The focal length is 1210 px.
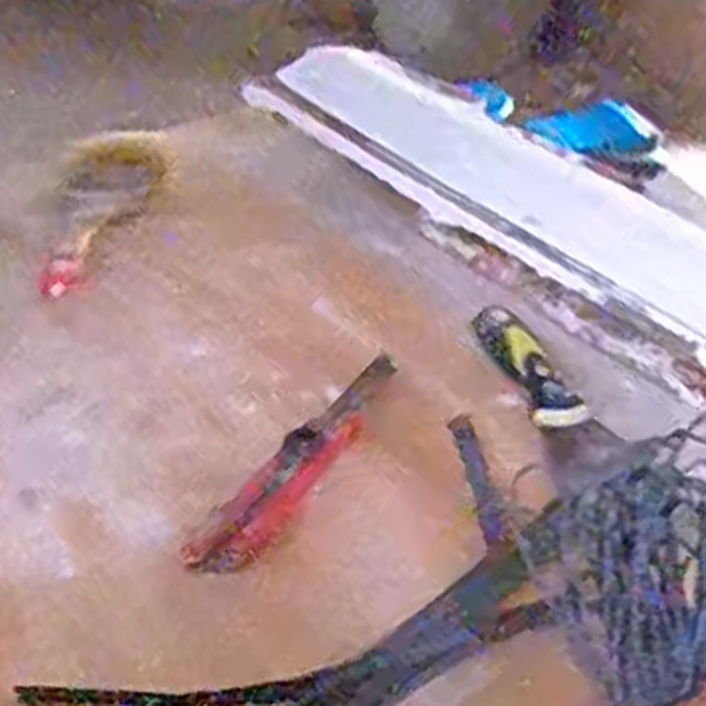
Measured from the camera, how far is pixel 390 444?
25.17 inches

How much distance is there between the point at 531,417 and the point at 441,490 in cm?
7.7

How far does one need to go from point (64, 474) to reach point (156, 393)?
0.085 meters

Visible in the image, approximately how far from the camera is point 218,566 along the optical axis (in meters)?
0.557

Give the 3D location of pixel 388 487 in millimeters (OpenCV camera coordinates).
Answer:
(18, 68, 610)

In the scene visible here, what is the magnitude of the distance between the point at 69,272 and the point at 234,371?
147mm

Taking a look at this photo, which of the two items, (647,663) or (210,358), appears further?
(210,358)

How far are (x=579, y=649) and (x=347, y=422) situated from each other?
29.8cm

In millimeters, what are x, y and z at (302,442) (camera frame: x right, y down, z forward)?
(-26, 47, 626)

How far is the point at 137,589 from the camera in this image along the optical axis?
547 mm

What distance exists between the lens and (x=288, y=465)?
24.07 inches

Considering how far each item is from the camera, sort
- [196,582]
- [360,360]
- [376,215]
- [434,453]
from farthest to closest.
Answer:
[376,215] > [360,360] > [434,453] > [196,582]

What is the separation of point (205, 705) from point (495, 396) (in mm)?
264

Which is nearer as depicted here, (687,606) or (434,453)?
(687,606)

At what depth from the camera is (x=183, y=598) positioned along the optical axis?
54.0 centimetres

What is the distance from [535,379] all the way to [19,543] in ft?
0.956

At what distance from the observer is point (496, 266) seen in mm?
774

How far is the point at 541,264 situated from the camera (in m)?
0.738

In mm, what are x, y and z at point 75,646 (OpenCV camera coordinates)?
(-122, 129, 517)

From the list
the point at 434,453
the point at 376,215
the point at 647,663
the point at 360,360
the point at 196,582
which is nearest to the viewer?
the point at 647,663

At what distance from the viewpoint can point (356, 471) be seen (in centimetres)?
61.4

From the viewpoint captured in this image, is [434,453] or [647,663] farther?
[434,453]

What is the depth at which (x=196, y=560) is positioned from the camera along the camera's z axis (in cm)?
56.1
